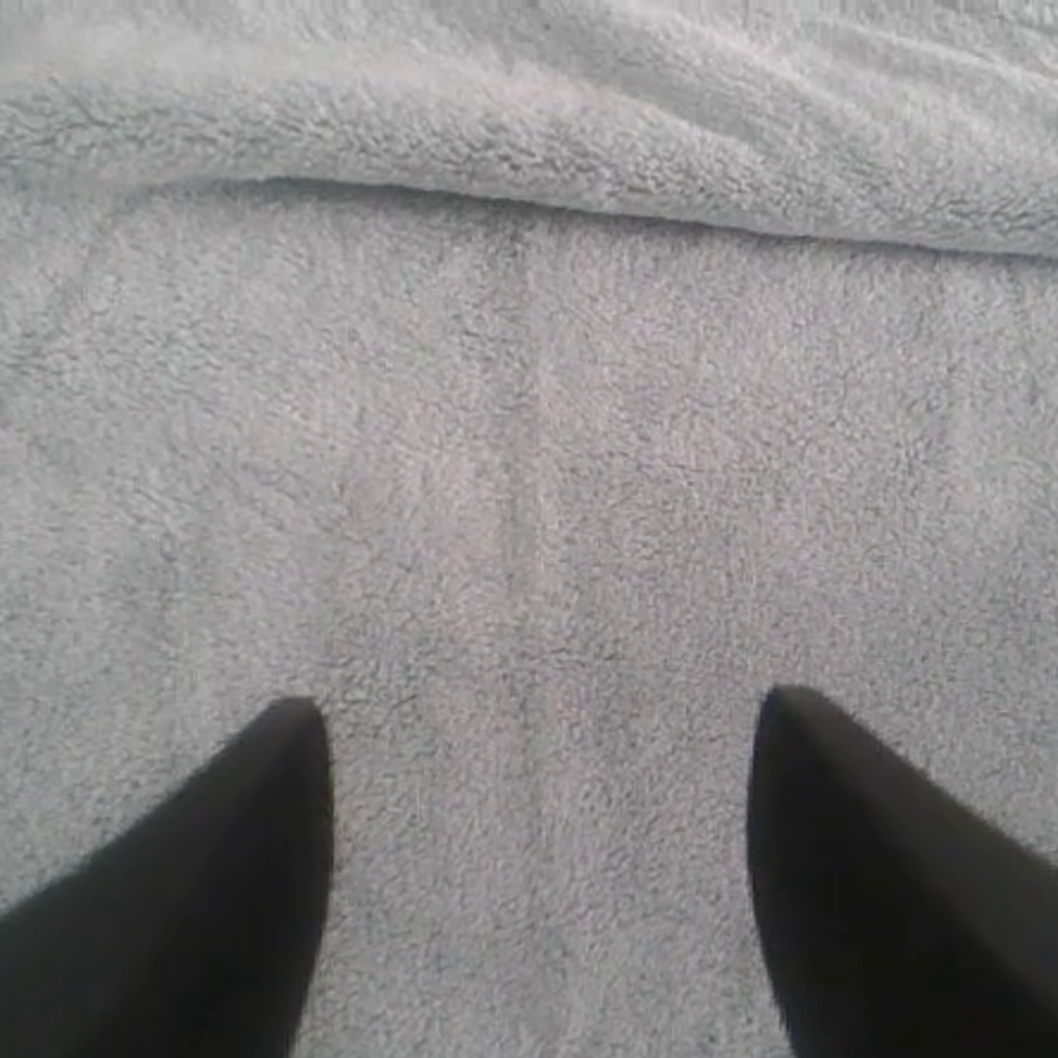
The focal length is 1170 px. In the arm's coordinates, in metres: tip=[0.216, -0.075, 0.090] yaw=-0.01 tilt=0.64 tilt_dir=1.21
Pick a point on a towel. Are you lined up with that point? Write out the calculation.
Towel: pixel (525, 382)
Going straight down, the gripper lands at: (421, 819)
Error right in the picture ≈ 0.019 m
Error up in the picture ≈ 0.085 m
Picture right, in the arm's axes = (cos(yaw), sin(yaw)) = (cos(-0.01), sin(-0.01)) = (1.000, -0.010)
Picture up, in the arm's axes = (-sin(yaw), cos(yaw)) = (0.010, 1.000)
Move = error right * picture right + error up * picture up = 0.019 * (1.000, -0.010) + 0.085 * (0.010, 1.000) = (0.020, 0.085) m
Goal = tip + move = (0.216, -0.075) + (0.020, 0.085) = (0.236, 0.010) m
Length of the move = sqrt(0.020^2 + 0.085^2) = 0.087 m
Lined up (within 0.02 m)? 0.087 >= 0.02, so no
